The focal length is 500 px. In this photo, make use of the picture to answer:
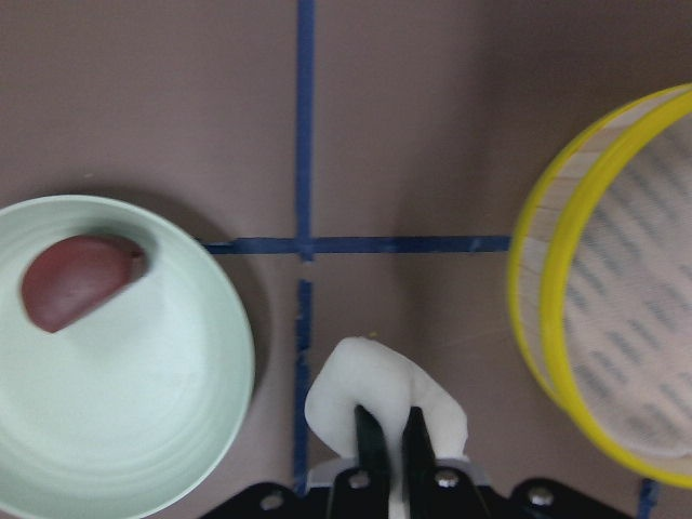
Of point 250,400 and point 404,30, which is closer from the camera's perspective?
point 404,30

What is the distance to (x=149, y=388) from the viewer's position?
0.320 meters

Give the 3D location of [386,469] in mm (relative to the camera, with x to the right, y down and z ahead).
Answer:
(9, 52, 125)

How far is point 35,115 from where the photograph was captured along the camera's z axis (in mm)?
293

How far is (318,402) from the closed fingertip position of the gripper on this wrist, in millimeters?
33

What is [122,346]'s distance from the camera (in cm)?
31.4

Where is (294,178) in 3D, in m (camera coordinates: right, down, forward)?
(-0.033, -0.050, 0.304)

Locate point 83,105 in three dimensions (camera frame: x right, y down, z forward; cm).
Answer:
(-15.5, -9.1, 29.3)

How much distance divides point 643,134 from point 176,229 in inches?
9.67

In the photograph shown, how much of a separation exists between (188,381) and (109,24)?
21.8 cm

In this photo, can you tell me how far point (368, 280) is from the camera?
0.315 metres

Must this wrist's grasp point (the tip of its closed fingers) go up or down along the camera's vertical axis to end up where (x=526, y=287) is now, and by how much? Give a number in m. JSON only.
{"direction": "up", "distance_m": 0.043}

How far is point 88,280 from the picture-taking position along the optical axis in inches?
10.58

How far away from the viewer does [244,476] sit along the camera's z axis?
13.18 inches

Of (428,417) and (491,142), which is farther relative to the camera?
(491,142)

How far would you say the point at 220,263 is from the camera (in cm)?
31.0

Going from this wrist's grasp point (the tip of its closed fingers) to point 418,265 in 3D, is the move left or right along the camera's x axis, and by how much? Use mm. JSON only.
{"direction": "right", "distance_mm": 32}

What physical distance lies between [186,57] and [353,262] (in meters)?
0.155

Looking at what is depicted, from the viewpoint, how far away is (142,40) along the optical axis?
0.945 feet

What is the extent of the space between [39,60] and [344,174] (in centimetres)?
18.8

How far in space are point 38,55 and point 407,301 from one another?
0.261 m

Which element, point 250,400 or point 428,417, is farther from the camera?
point 250,400

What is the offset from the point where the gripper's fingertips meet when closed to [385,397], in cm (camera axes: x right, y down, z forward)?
(0.0, -1.1, 1.0)

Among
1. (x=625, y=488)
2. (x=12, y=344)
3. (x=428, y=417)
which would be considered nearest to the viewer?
(x=428, y=417)

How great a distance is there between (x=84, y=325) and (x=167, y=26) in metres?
0.186

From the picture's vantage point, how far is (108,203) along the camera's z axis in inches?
10.83

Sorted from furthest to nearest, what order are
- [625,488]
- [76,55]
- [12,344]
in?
1. [625,488]
2. [12,344]
3. [76,55]
